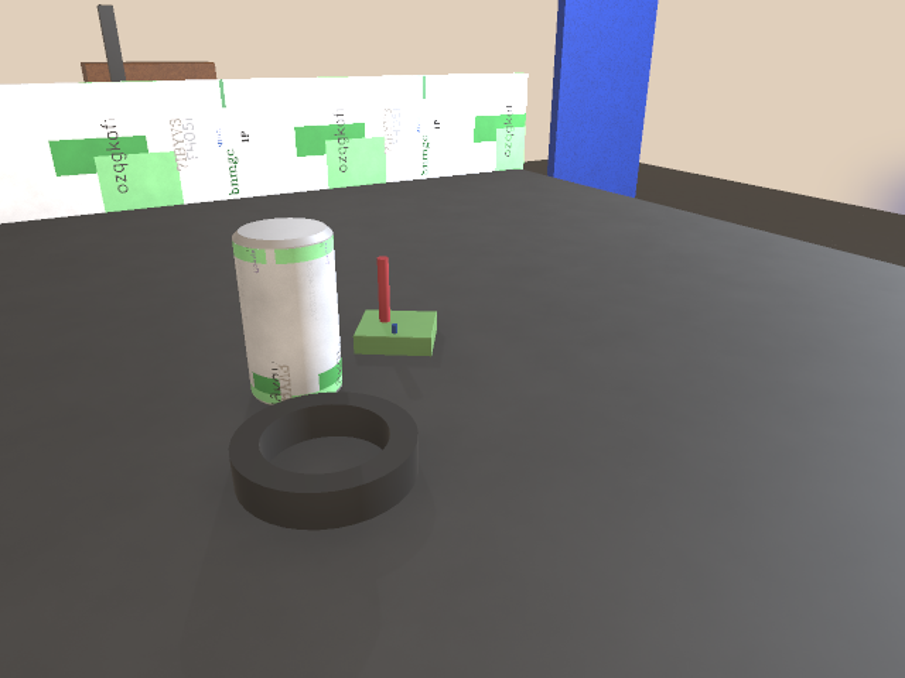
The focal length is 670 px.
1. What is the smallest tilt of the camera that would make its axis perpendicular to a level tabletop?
66°
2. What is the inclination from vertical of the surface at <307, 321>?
0°
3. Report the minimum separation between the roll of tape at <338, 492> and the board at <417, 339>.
0.11 metres
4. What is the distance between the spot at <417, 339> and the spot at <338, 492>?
0.22 metres
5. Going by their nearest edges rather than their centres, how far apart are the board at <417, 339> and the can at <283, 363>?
0.04 metres
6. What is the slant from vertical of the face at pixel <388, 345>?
0°
